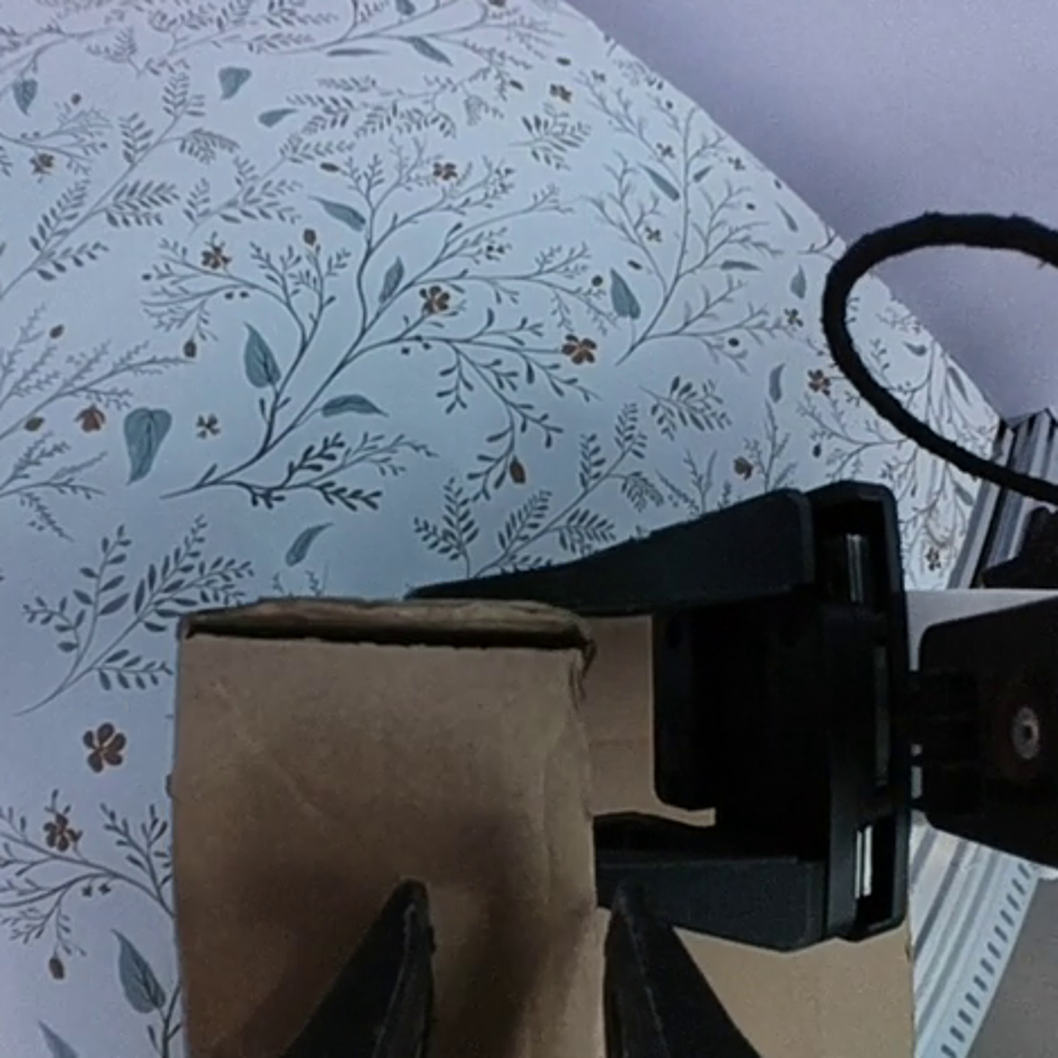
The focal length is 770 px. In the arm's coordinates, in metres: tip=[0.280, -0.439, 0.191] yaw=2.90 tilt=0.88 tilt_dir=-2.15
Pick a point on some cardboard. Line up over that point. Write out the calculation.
Cardboard: pixel (371, 806)
Where the gripper would land: (499, 911)
Error right in the picture ≈ -0.018 m
Error up in the picture ≈ 0.015 m
Picture right, in the arm's axes = (cos(yaw), sin(yaw)) = (cos(2.90), sin(2.90)) = (-0.971, 0.239)
Picture up, in the arm's axes = (-sin(yaw), cos(yaw)) = (-0.239, -0.971)
Move = error right * picture right + error up * picture up = -0.018 * (-0.971, 0.239) + 0.015 * (-0.239, -0.971) = (0.014, -0.019) m
Goal = tip + move = (0.280, -0.439) + (0.014, -0.019) = (0.294, -0.458) m
Length of the move = sqrt(0.014^2 + (-0.019)^2) = 0.024 m
Already lined up (within 0.02 m)? 0.024 >= 0.02, so no
